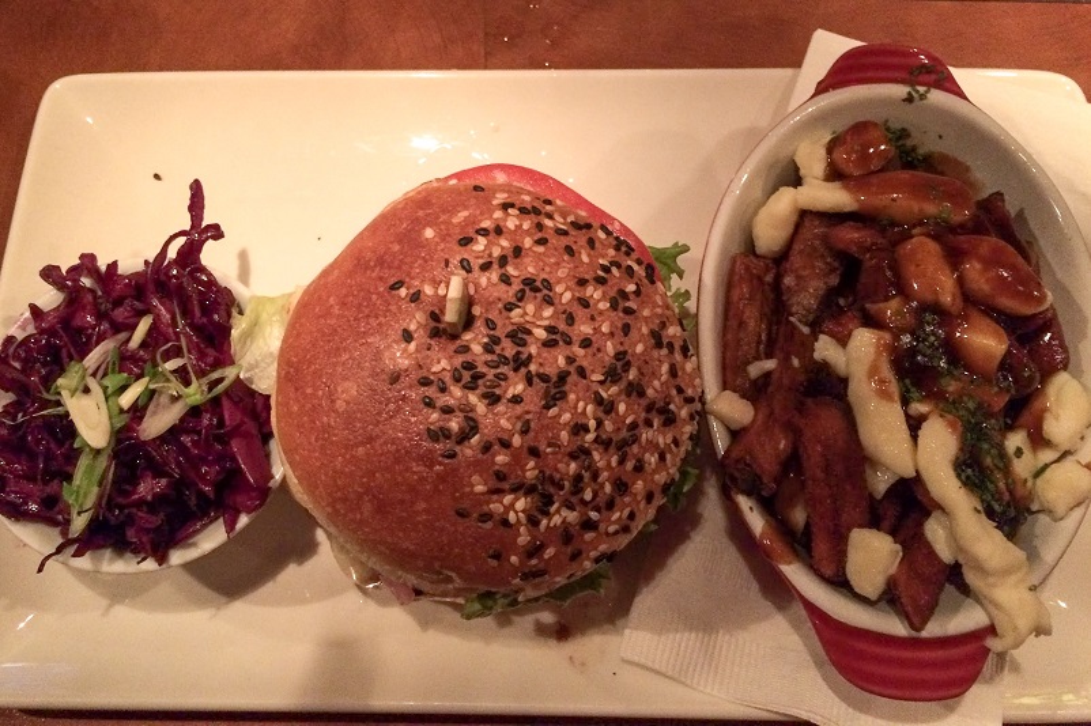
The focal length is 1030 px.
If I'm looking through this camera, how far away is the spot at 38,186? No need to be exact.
37 cm, roughly.
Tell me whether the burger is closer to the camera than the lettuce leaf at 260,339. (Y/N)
Y.
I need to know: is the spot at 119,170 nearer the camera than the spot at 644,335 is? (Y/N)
N.
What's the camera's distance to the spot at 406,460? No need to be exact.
26 cm.
